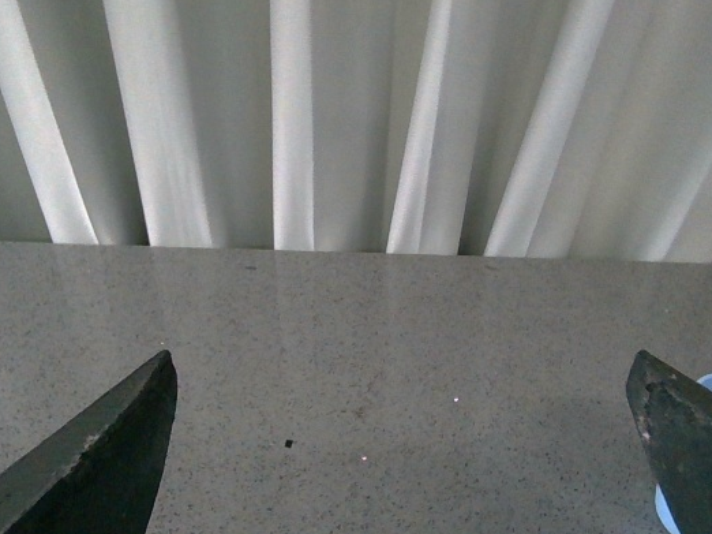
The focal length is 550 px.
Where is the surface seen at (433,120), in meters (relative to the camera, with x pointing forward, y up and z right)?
(0.543, 0.146, 0.077)

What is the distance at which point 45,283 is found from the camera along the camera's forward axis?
0.588 metres

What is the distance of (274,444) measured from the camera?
42.4cm

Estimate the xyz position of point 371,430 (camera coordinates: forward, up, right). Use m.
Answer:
(0.439, -0.131, 0.012)

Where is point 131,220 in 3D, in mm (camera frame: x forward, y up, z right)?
(675, 58, -282)

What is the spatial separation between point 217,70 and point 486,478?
1.514ft

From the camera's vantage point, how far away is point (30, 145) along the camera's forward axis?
1.894 feet

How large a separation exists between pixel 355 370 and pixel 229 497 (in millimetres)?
157

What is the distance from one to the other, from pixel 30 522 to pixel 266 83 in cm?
56.1

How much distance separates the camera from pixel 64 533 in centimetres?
6.7

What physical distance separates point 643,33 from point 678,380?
1.794ft

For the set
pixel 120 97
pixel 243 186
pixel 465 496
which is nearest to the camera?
pixel 465 496

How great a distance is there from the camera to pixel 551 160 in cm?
57.6

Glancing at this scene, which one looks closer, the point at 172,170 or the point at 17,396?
the point at 17,396

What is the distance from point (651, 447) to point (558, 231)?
591mm

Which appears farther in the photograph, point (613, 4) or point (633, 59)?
point (633, 59)

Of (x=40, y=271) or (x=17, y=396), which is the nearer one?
(x=17, y=396)

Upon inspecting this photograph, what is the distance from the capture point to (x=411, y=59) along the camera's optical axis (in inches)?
21.66

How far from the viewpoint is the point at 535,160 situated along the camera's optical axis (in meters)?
0.579

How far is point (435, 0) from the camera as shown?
475mm

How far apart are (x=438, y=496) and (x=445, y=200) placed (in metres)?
0.331

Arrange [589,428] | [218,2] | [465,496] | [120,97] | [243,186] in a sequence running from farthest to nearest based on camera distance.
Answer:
[243,186], [120,97], [218,2], [589,428], [465,496]

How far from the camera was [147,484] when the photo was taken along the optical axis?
0.291 feet
